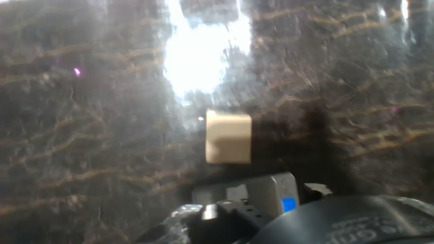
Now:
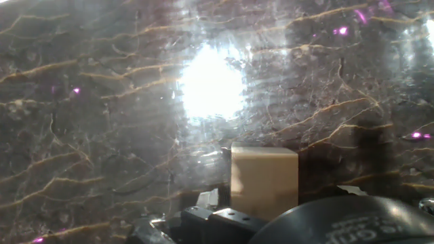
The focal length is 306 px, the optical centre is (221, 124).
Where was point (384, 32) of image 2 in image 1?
[316, 30]
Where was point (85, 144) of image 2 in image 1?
[98, 108]
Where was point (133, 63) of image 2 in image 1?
[133, 47]
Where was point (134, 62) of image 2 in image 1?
[134, 47]
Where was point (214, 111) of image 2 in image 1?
[195, 86]
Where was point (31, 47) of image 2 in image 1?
[54, 34]
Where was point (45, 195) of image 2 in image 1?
[68, 147]
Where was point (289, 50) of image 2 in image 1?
[250, 42]
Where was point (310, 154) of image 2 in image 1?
[263, 119]
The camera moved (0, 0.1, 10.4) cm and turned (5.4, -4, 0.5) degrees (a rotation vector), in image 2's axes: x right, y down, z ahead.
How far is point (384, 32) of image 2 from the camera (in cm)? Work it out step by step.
In image 1: (316, 30)
Lens distortion: small
Corrected for the turn = (316, 30) rotated by (-5.4, 4, -0.5) degrees = (337, 58)
Shift in x = 337 - 384 = -47 px
Pixels from centre = 337 - 221 = 116 px
Depth = (focal length · move right - pixels from centre · move ahead) / shift = (306 · 0 - 116 · 10.4) / (-47) = (0 - 1206.4) / (-47) = -1206.4 / (-47) = 25.7 cm
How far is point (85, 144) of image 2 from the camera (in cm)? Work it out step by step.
In image 1: (98, 108)
Lens distortion: small
Corrected for the turn = (98, 108) rotated by (-5.4, 4, -0.5) degrees = (122, 138)
Shift in x = 122 - 85 = 37 px
Pixels from centre = 122 - 221 = -99 px
Depth = (focal length · move right - pixels from centre · move ahead) / shift = (306 · 0 - (-99) · 10.4) / 37 = (0 - (-1029.6)) / 37 = 1029.6 / 37 = 27.8 cm
